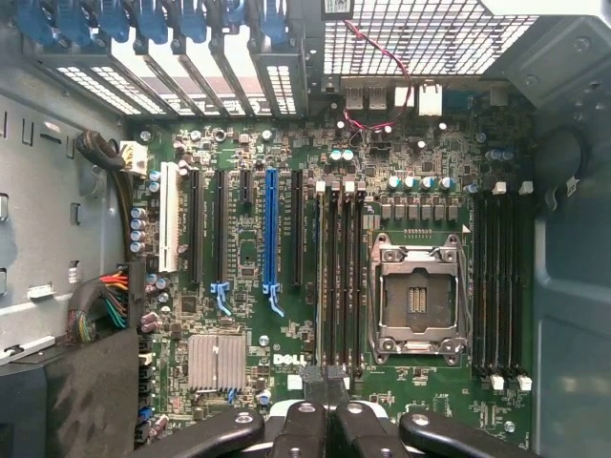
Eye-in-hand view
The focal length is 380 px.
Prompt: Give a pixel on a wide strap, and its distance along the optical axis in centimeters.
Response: This photo doesn't show any wide strap.

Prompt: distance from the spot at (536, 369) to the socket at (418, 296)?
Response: 10.7 centimetres

